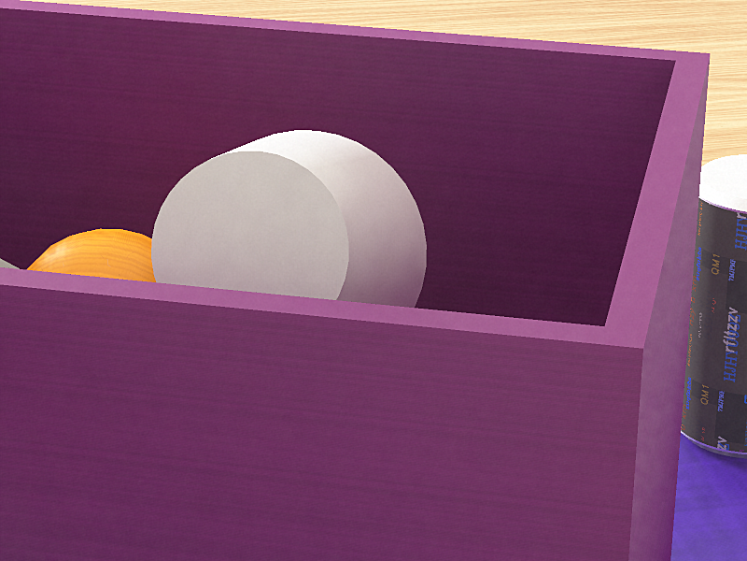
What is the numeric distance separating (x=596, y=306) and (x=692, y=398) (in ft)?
0.534

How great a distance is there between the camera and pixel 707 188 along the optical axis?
1001 millimetres

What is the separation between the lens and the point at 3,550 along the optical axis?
68.4 cm

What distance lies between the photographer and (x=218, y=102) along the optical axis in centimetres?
88.6

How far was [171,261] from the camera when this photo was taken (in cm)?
70.3

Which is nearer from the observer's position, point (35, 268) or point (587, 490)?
point (587, 490)

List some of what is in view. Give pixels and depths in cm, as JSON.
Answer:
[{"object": "cup", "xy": [294, 223], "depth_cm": 69.9}]

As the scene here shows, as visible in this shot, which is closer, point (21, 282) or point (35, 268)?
point (21, 282)

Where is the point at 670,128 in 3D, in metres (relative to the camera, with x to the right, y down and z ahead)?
(0.099, -0.050, 0.777)

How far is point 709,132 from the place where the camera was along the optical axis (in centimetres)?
398.9

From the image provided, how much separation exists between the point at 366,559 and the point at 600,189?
0.828ft

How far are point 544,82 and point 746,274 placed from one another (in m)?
0.183

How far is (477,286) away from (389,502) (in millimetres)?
252

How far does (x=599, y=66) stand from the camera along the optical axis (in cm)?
85.1

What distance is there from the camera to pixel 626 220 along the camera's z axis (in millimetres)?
872

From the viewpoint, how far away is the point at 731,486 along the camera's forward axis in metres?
1.010

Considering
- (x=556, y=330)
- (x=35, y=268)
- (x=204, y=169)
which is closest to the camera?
(x=556, y=330)

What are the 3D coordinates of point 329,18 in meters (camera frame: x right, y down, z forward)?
(-0.086, -0.511, 4.554)
